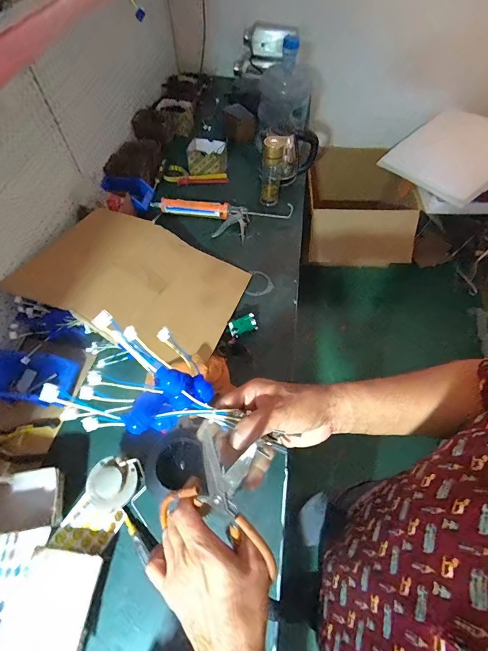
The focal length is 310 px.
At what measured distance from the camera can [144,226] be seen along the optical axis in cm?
95.1

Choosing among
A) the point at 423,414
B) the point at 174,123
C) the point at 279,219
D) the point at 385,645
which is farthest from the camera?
the point at 174,123

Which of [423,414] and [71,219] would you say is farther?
[71,219]

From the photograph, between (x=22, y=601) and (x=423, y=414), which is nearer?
(x=423, y=414)

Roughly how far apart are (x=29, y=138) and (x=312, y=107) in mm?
1800

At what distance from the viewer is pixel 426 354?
182.0cm

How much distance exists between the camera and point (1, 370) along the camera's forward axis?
0.79 meters

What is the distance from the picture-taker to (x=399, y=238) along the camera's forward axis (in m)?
1.78

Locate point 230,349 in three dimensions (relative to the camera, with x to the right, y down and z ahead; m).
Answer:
(-0.038, 0.066, 0.856)

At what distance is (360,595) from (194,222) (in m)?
1.13

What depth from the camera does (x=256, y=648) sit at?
269 millimetres

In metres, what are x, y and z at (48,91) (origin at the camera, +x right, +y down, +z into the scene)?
(-0.548, -0.656, 0.877)

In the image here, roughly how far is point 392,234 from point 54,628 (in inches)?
78.18

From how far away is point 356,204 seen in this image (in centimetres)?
232.5

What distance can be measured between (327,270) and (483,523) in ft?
5.82

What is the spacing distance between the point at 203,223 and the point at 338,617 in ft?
3.69

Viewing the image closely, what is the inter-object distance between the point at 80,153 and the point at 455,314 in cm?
198.2

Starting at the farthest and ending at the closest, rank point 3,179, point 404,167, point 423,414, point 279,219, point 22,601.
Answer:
point 404,167
point 279,219
point 3,179
point 22,601
point 423,414

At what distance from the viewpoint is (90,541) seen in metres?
0.65

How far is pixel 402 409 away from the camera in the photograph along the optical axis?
1.173ft

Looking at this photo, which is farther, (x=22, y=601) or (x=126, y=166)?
(x=126, y=166)

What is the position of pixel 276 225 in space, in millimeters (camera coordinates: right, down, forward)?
(123, -375, 1172)

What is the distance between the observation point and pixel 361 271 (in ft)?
6.20
